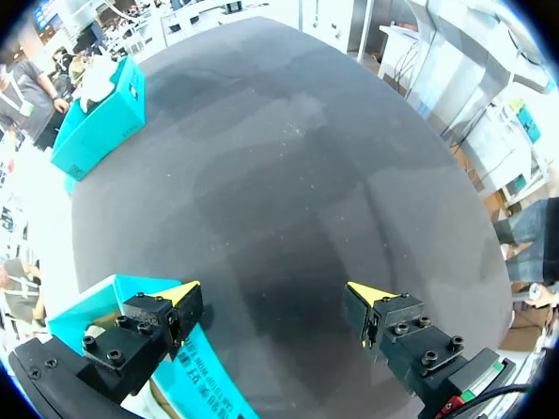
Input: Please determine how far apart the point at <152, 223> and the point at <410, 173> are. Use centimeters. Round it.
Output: ~50 cm.
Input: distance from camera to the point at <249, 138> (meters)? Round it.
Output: ~0.36 m.
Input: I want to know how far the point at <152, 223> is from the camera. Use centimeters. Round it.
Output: ~31 cm.
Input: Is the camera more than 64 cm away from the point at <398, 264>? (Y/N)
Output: N.
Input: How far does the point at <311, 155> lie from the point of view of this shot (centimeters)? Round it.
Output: ~34 cm.
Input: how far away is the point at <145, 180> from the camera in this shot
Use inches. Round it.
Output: ~14 in.
